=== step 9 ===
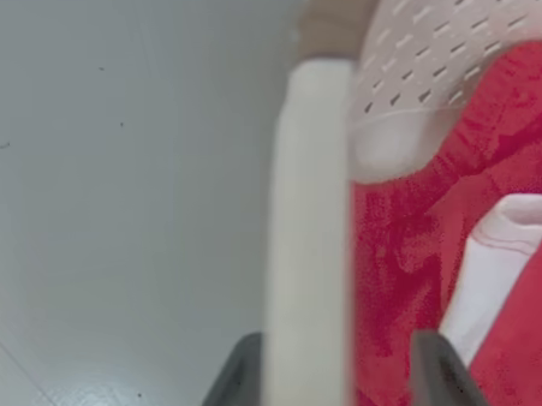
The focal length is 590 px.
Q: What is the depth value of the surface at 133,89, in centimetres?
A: 22.1 centimeters
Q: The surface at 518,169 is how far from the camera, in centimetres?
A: 16.4 centimeters
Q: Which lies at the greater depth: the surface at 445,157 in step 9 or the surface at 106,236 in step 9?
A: The surface at 106,236 in step 9
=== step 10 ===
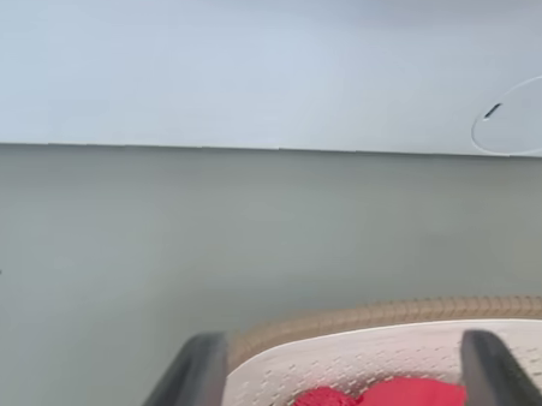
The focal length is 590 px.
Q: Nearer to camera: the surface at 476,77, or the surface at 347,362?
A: The surface at 347,362
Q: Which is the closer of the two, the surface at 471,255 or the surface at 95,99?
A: The surface at 95,99
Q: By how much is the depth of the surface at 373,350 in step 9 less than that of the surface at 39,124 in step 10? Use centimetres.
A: 21.1 centimeters
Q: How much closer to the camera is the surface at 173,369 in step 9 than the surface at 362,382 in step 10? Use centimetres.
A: 9.4 centimeters
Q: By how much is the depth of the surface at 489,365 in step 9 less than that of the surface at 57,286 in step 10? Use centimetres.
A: 23.4 centimeters
